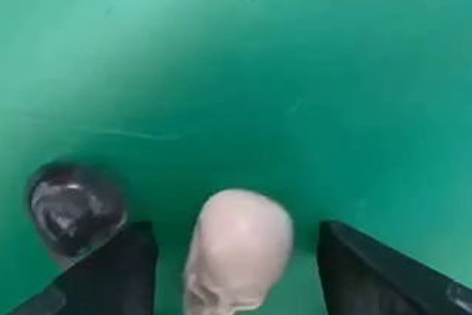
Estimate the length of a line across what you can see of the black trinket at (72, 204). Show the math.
Real span ≈ 1.9 cm
Edges: (36, 228), (114, 177)
Span in pixels = √((114 - 36)² + (228 - 177)²) = 93 px
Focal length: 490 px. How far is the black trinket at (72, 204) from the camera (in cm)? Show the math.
Depth = focal length · real span / span in pixels = 490 · 1.9 / 93 = 10.0 cm
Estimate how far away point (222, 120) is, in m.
0.103
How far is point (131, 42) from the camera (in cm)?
9.9
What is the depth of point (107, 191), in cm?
10.1
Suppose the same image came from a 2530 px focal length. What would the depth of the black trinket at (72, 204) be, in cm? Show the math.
Depth = focal length · real span / span in pixels = 2530 · 1.9 / 93 = 51.7 cm
